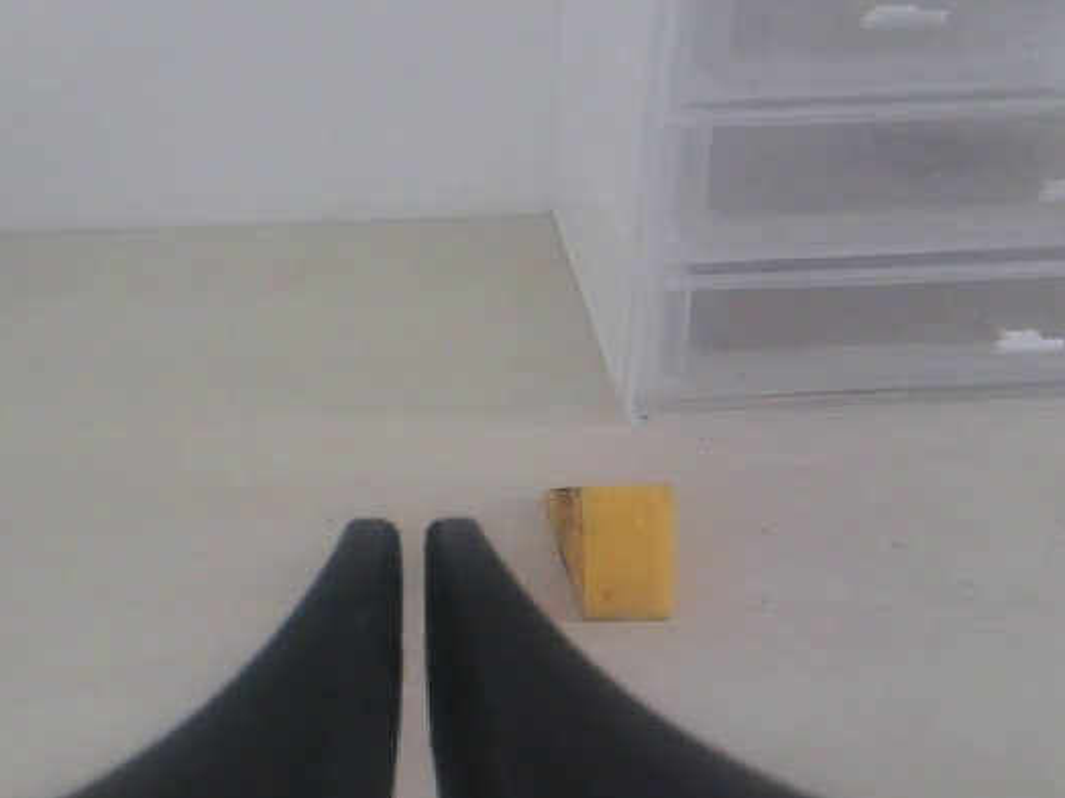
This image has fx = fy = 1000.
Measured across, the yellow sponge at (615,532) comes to 4.2 centimeters.
